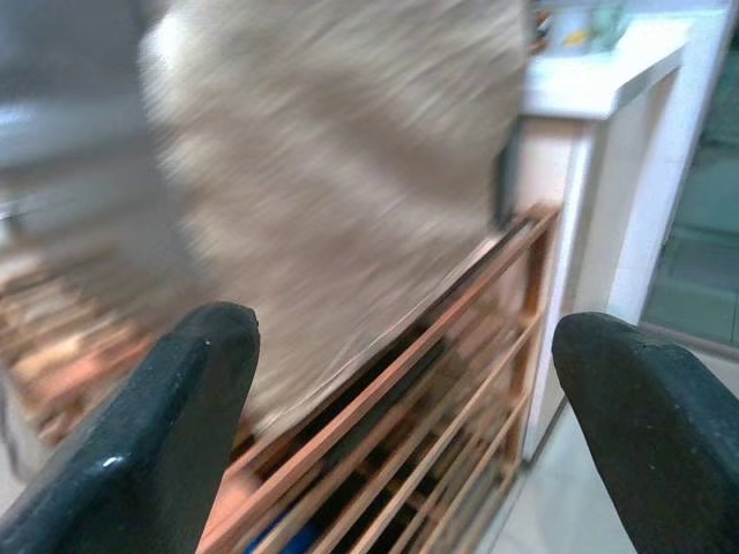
Give the depth of the light tiled floor @ (x=554, y=508) relative to the camera. Round it. Answer: 88 cm
please estimate depth for the beige cloth @ (x=348, y=196)
Round it. Answer: 31 cm
Is the point at (x=680, y=434) farther from the camera than the point at (x=565, y=124)? Answer: no
Which of these two is further from the camera: the point at (x=475, y=125), the pale cabinet @ (x=583, y=255)? Answer: the pale cabinet @ (x=583, y=255)
Relative to the camera, is the point at (x=565, y=171) nearer than the point at (x=396, y=38)? Answer: no
Is the point at (x=577, y=217) further away from the camera than the point at (x=490, y=254)? Answer: yes
How much is the distance from the light tiled floor @ (x=554, y=508) to the beige cloth @ (x=348, y=196)? Round it. Answer: 83 cm
